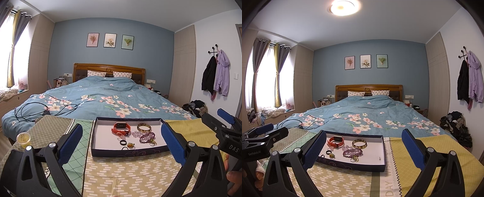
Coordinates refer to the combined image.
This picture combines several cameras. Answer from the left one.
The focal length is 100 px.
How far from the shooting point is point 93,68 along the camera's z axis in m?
2.22

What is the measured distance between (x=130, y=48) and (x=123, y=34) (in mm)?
425

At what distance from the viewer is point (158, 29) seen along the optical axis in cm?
213.4

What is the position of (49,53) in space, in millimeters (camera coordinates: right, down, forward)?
(-2084, -1282, 2036)

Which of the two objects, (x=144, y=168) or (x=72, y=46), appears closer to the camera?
(x=144, y=168)

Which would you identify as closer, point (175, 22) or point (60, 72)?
point (175, 22)

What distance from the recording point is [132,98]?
120.9 centimetres

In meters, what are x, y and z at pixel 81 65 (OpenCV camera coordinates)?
(-0.988, -0.818, 2.202)

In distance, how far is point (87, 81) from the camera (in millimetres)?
1785

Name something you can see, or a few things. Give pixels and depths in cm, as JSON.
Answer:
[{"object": "box lid", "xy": [130, 153], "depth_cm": 23.5}]

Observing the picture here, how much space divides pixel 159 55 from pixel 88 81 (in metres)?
1.96

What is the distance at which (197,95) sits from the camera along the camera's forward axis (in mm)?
1548

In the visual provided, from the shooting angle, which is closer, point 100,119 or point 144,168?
point 144,168

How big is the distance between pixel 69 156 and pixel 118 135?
27.5 cm

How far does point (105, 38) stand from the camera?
6.957 feet

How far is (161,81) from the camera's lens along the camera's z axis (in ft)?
8.36

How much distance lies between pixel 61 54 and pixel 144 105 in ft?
8.25

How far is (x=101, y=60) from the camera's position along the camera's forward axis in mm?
2270
